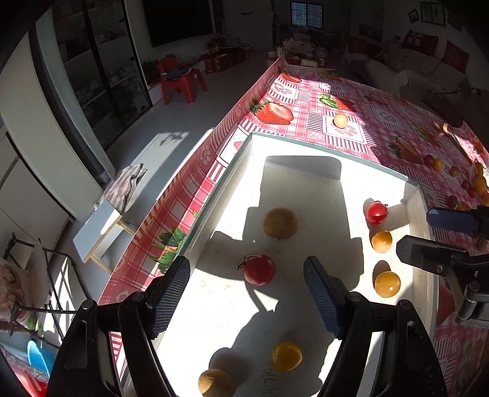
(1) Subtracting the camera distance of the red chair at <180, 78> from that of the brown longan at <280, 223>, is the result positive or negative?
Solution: Negative
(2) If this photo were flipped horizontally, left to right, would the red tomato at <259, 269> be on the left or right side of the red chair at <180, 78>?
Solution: Left
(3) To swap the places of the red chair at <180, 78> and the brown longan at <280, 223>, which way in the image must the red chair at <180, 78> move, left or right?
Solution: Right
